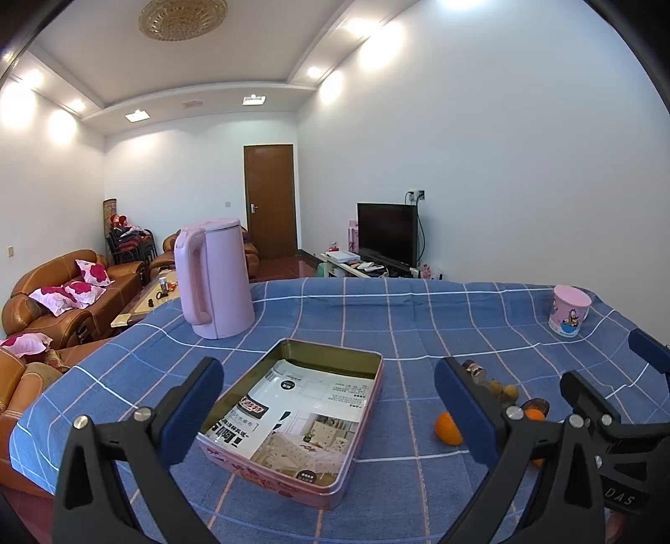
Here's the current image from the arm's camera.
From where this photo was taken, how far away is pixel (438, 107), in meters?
The camera is 1.292 meters from pixel (438, 107).
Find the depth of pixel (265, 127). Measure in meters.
Close to 3.757 meters.
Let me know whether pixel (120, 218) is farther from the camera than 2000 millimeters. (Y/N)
Y.
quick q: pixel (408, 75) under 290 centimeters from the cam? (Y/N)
Y.
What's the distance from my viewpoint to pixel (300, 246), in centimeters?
461.2 centimeters.
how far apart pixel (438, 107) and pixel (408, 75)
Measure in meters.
It's about 0.474 meters.
